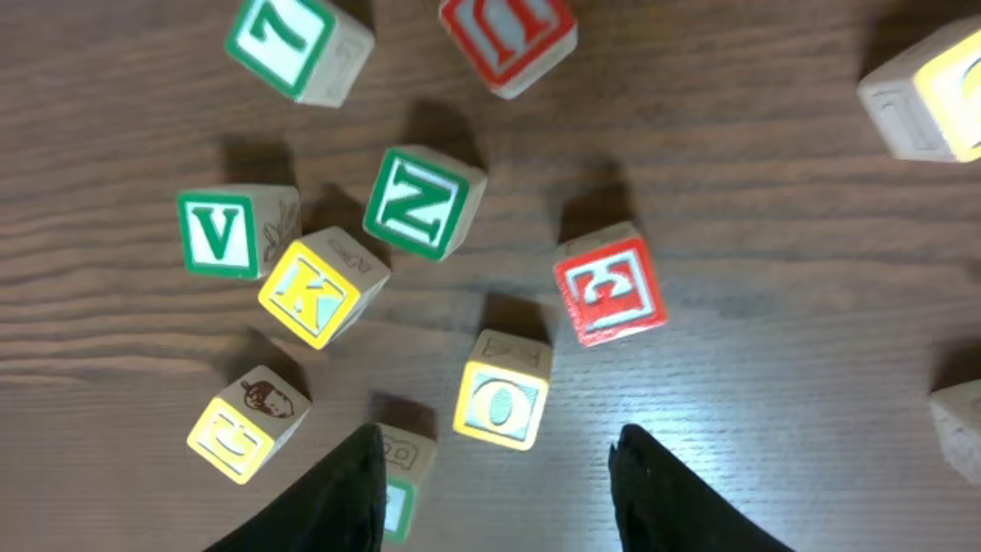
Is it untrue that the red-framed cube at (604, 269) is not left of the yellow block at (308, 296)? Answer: no
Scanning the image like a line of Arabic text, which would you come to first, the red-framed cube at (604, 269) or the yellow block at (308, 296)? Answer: the red-framed cube
